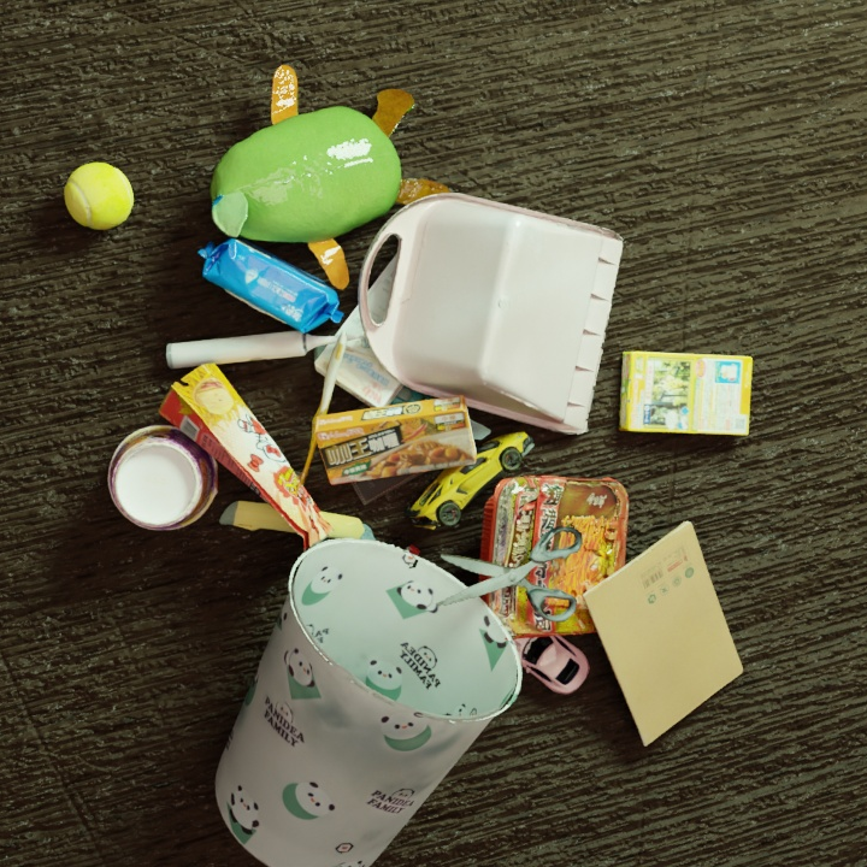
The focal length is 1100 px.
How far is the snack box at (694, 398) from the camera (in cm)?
120.4
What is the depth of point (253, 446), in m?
1.05
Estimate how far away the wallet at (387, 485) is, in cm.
116.7
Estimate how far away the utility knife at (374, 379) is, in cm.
114.7
